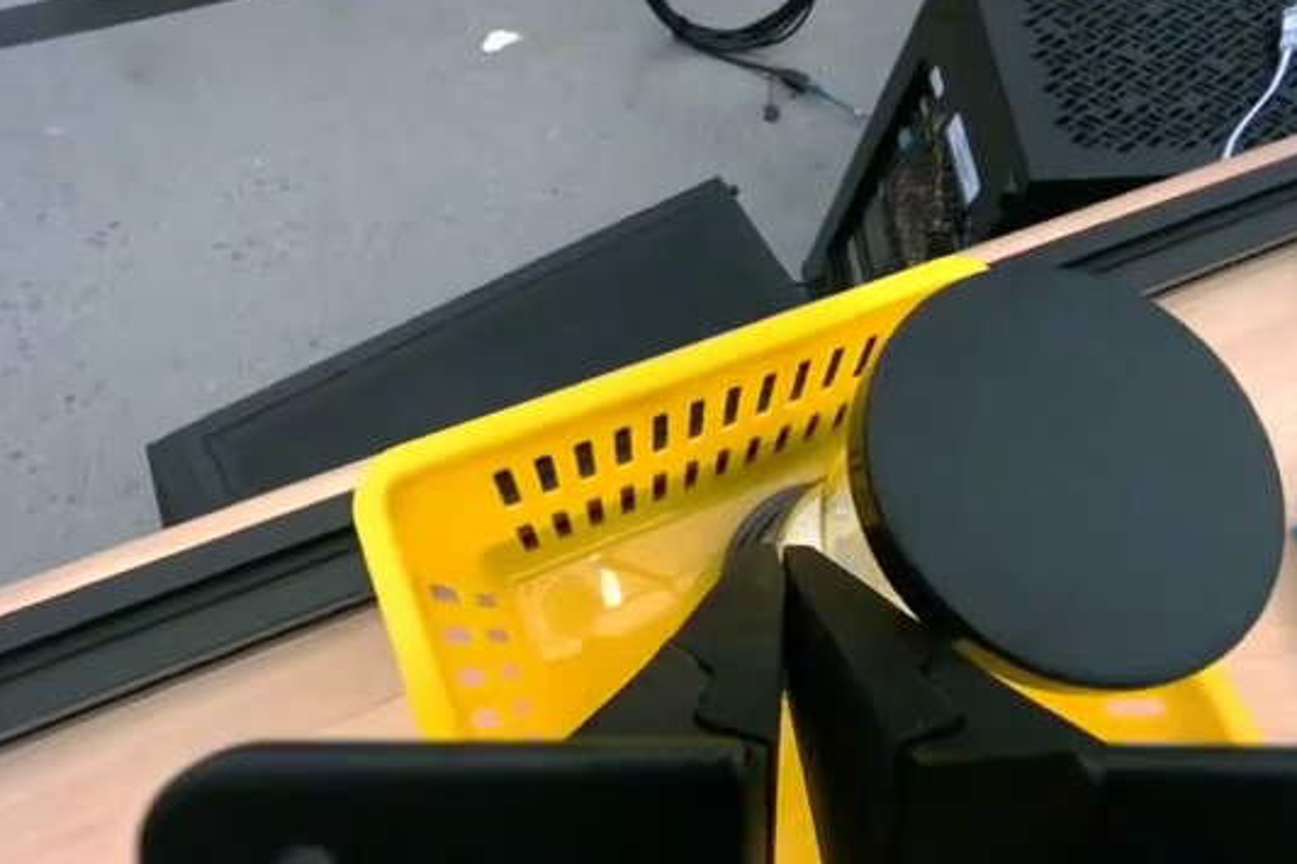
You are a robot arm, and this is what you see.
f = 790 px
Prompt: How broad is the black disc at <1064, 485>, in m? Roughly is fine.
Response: ~0.05 meters

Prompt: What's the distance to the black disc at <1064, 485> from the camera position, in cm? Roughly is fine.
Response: ~8 centimeters

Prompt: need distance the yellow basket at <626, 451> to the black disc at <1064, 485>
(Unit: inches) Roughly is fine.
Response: ~3 inches

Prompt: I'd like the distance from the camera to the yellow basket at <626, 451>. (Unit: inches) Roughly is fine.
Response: ~6 inches

